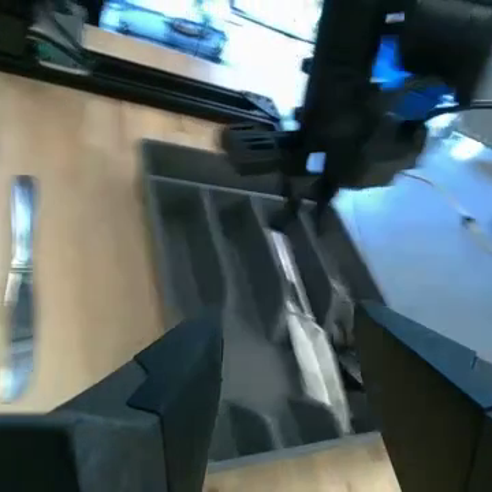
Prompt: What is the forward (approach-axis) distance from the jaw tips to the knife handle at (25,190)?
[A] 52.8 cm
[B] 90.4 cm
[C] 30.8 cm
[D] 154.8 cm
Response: C

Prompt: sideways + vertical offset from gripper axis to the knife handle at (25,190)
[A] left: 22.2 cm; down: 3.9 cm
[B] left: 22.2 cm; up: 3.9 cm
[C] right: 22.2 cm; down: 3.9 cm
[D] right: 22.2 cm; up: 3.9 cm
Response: A

